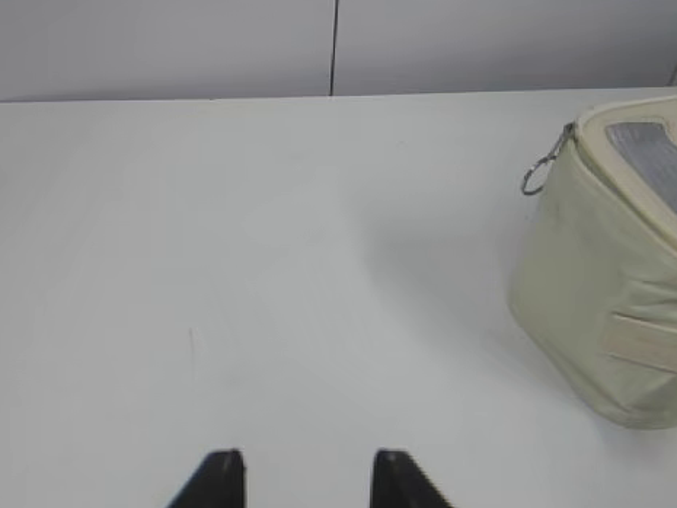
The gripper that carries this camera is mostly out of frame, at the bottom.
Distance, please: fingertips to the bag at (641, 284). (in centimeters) ~28.3 centimetres
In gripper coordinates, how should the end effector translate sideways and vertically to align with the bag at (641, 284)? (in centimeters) right by 16.3 centimetres, down by 3.8 centimetres
